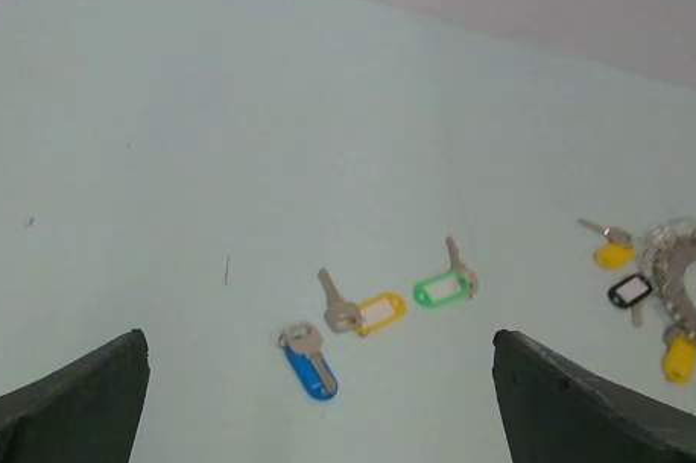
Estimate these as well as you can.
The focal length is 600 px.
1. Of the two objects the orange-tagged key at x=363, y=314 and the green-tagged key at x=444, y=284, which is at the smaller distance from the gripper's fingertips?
orange-tagged key
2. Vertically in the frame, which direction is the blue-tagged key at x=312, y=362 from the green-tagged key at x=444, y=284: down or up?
down
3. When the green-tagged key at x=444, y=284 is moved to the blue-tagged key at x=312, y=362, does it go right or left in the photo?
left
